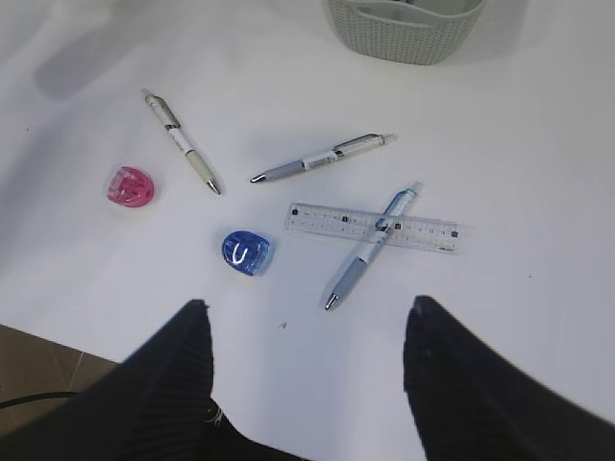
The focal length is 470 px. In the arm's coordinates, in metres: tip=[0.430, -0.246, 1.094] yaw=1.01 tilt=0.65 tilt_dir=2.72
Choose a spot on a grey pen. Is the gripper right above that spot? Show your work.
Grey pen: pixel (370, 141)
Spot straight below the gripper: (334, 313)
Offset right in the picture ≈ 0.039 m
Offset up in the picture ≈ 0.165 m
Picture right, in the arm's axes = (cos(yaw), sin(yaw)) = (cos(1.01), sin(1.01)) = (0.532, 0.847)
Picture up, in the arm's axes = (-sin(yaw), cos(yaw)) = (-0.847, 0.532)
Move = offset right · picture right + offset up · picture up = 0.039 · (0.532, 0.847) + 0.165 · (-0.847, 0.532) = (-0.119, 0.121) m
Goal = tip + move = (0.430, -0.246) + (-0.119, 0.121) = (0.311, -0.125) m
Length of the move = √((-0.119)² + 0.121²) = 0.170 m
Lined up (within 0.02 m)? 0.170 ≥ 0.02, so no
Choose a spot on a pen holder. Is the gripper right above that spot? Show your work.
Pen holder: pixel (402, 31)
Spot straight below the gripper: (334, 313)
Offset right in the picture ≈ 0.069 m
Offset up in the picture ≈ 0.253 m
Picture right, in the arm's axes = (cos(yaw), sin(yaw)) = (cos(1.01), sin(1.01)) = (0.532, 0.847)
Picture up, in the arm's axes = (-sin(yaw), cos(yaw)) = (-0.847, 0.532)
Move = offset right · picture right + offset up · picture up = 0.069 · (0.532, 0.847) + 0.253 · (-0.847, 0.532) = (-0.178, 0.193) m
Goal = tip + move = (0.430, -0.246) + (-0.178, 0.193) = (0.252, -0.053) m
Length of the move = √((-0.178)² + 0.193²) = 0.263 m
Lined up (within 0.02 m)? 0.263 ≥ 0.02, so no
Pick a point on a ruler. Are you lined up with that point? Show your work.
Ruler: pixel (415, 232)
Spot straight below the gripper: (334, 313)
Offset right in the picture ≈ 0.077 m
Offset up in the picture ≈ 0.072 m
Picture right, in the arm's axes = (cos(yaw), sin(yaw)) = (cos(1.01), sin(1.01)) = (0.532, 0.847)
Picture up, in the arm's axes = (-sin(yaw), cos(yaw)) = (-0.847, 0.532)
Move = offset right · picture right + offset up · picture up = 0.077 · (0.532, 0.847) + 0.072 · (-0.847, 0.532) = (-0.020, 0.104) m
Goal = tip + move = (0.430, -0.246) + (-0.020, 0.104) = (0.410, -0.142) m
Length of the move = √((-0.020)² + 0.104²) = 0.106 m
Lined up (within 0.02 m)? 0.106 ≥ 0.02, so no
